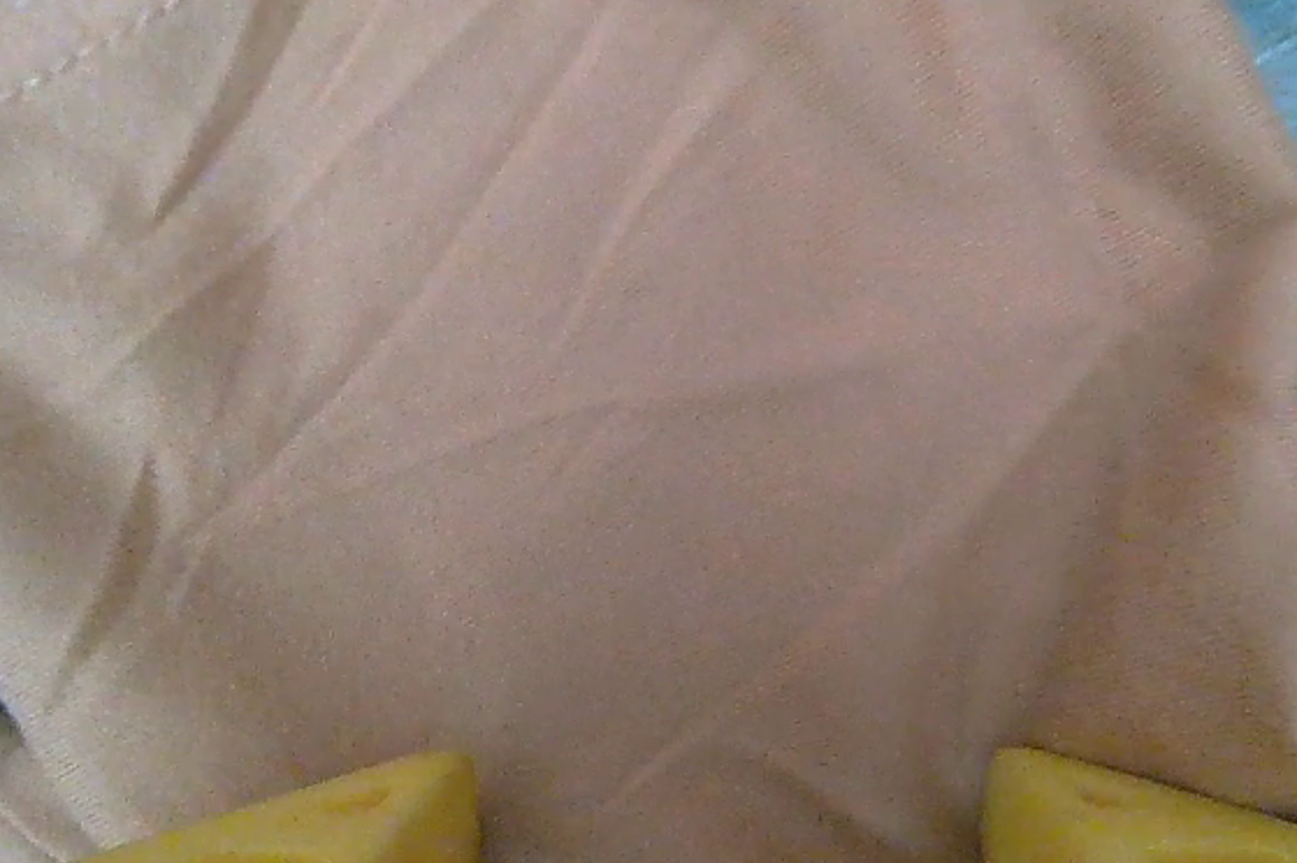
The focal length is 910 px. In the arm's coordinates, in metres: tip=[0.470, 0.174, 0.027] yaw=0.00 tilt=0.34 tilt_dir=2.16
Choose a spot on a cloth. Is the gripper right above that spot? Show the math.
Cloth: at (694, 365)
Going straight down, the gripper lands at: (740, 765)
Error right in the image ≈ -0.005 m
Error up in the image ≈ 0.043 m
Image right, in the arm's axes = (cos(yaw), sin(yaw)) = (cos(0.00), sin(0.00)) = (1.000, 0.000)
Image up, in the arm's axes = (-sin(yaw), cos(yaw)) = (0.000, 1.000)
Move = error right · image right + error up · image up = -0.005 · (1.000, 0.000) + 0.043 · (0.000, 1.000) = (-0.005, 0.043) m
Goal = tip + move = (0.470, 0.174) + (-0.005, 0.043) = (0.465, 0.217) m
Length of the move = √((-0.005)² + 0.043²) = 0.043 m
Lined up (within 0.02 m)? 0.043 ≥ 0.02, so no
